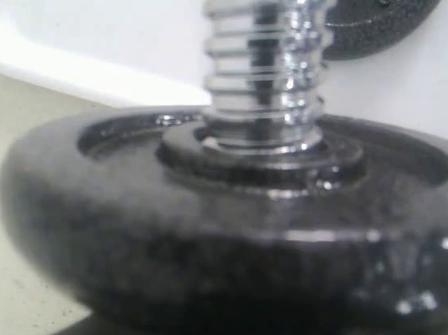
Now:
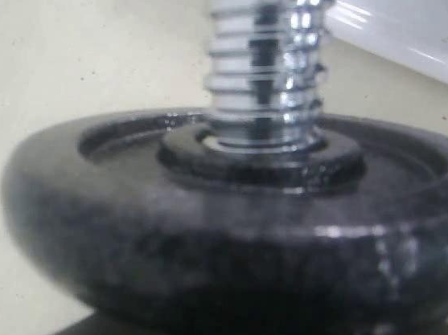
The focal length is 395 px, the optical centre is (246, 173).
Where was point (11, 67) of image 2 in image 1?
out of view
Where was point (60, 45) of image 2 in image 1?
out of view
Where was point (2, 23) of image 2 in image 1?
out of view
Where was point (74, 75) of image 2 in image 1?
out of view
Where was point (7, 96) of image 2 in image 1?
out of view
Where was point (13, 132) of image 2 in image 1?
out of view
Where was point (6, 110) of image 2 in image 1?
out of view
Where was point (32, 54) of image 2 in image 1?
out of view
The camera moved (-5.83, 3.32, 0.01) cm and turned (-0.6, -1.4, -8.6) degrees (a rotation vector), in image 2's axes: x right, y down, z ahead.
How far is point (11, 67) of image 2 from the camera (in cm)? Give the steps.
Same point in image 1: out of view, so can't triangulate
Depth by eye: about 20.5 cm
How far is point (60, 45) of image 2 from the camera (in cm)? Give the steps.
Same point in image 1: out of view, so can't triangulate
Depth by eye: about 20.3 cm
